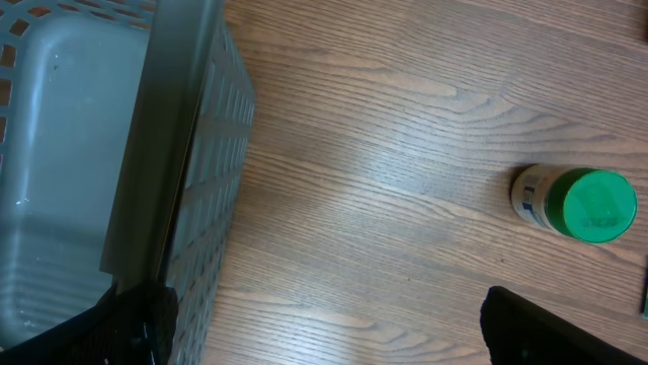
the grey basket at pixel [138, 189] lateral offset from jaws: Left by 2.2 inches
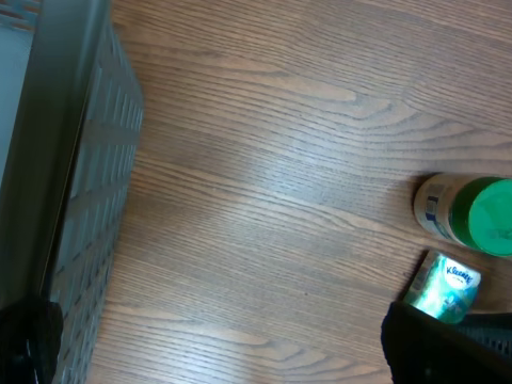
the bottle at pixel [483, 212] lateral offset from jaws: Right by 8.7 inches
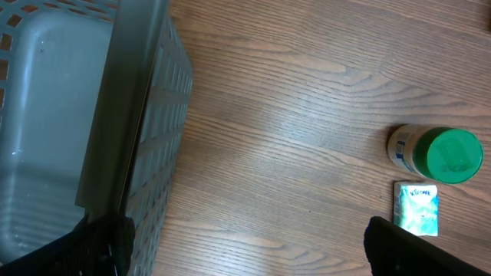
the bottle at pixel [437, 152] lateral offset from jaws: Right by 8.7 inches
